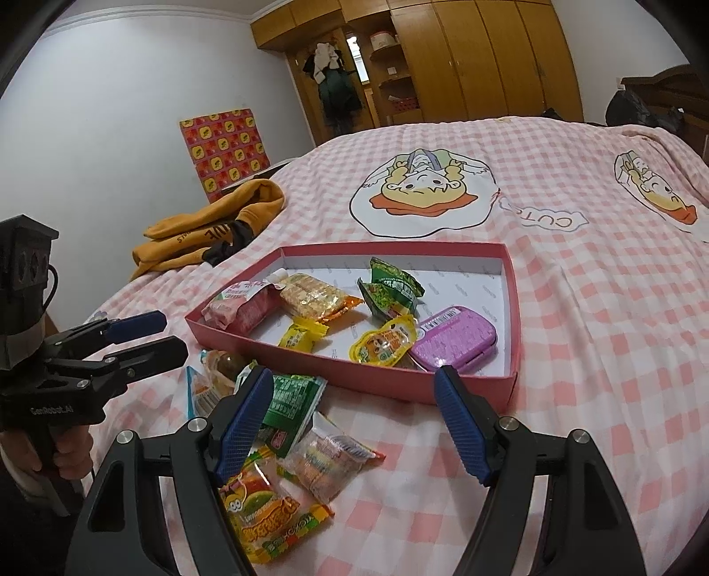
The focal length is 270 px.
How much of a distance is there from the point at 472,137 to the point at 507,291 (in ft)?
1.722

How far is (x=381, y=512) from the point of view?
0.346ft

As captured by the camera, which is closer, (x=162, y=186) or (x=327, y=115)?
(x=162, y=186)

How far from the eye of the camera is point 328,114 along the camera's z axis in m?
2.606

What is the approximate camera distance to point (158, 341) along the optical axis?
0.414 feet

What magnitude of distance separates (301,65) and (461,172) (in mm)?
3415

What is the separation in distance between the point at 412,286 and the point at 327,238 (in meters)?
0.223

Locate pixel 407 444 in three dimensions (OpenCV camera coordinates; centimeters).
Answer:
(2.9, 8.1, 13.3)

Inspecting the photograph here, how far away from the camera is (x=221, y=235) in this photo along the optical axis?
1.774 feet

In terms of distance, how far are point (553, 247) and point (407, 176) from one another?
1.142ft

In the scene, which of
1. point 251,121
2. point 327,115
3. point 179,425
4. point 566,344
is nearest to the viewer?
point 566,344

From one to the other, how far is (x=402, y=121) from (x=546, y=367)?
2.935 meters

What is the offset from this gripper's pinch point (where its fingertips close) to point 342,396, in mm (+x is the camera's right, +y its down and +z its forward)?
(-9, 28, 41)

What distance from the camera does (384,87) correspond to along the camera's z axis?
92.25 inches

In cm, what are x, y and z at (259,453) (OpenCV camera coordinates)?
(-5.5, 8.9, 13.1)

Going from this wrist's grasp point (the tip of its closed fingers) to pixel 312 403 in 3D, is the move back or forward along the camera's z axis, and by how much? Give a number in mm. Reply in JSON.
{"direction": "forward", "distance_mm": 29}

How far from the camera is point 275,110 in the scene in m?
2.401

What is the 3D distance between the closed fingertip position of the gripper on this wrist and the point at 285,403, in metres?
0.054

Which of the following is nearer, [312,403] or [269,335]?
[312,403]

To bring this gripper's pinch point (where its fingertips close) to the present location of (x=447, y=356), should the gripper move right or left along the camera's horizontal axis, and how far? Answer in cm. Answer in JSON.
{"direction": "right", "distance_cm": 5.5}

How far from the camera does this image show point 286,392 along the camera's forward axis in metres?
0.154

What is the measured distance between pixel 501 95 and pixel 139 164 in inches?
115.50

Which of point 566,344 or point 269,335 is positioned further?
point 269,335

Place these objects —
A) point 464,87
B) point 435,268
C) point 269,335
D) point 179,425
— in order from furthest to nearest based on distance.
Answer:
point 464,87
point 435,268
point 269,335
point 179,425

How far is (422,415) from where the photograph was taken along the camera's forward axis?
14.4 centimetres

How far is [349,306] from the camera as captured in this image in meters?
0.230

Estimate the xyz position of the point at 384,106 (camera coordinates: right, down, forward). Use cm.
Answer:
(32.8, -212.2, 247.6)
